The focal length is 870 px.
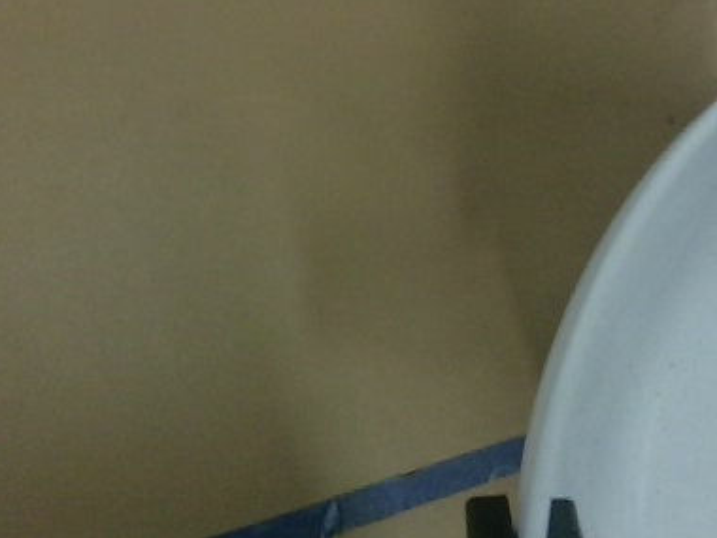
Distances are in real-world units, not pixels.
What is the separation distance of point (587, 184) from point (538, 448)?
96 mm

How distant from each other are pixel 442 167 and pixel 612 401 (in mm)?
73

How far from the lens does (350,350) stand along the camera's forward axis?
228 mm

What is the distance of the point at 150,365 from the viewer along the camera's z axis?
22.4 cm

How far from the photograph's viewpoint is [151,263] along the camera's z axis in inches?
8.68

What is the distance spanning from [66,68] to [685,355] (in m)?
0.163

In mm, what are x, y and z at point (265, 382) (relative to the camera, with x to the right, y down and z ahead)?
(-23, 29, 227)

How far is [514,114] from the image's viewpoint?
223 millimetres

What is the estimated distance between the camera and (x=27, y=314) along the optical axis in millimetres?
219

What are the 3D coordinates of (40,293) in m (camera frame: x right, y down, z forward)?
(-0.076, 0.006, 0.219)

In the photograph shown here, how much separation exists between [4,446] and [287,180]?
0.094 metres

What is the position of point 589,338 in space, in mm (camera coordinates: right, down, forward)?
(49, 15, 182)

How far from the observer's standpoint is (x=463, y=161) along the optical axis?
0.734 ft

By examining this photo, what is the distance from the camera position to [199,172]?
0.218 metres

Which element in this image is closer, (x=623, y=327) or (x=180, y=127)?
(x=623, y=327)

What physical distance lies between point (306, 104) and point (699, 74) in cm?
10.5

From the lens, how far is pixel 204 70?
21.5 centimetres

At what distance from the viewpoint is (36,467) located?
8.85 inches

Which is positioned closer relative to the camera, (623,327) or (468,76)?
(623,327)

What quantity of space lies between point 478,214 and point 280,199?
0.167 ft

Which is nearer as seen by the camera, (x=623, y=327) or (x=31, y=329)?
(x=623, y=327)
